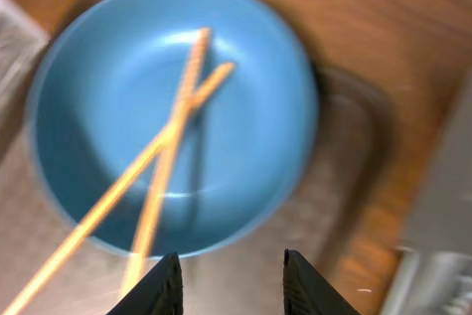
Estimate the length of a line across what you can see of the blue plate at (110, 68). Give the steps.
True size ≈ 20.3 cm
Opposite edges: (44, 59), (303, 168)
Size in the image = sqrt((303 - 44)^2 + (168 - 59)^2) = 281 px
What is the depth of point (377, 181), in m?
0.245
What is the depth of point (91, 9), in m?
0.240
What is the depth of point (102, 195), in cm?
25.4
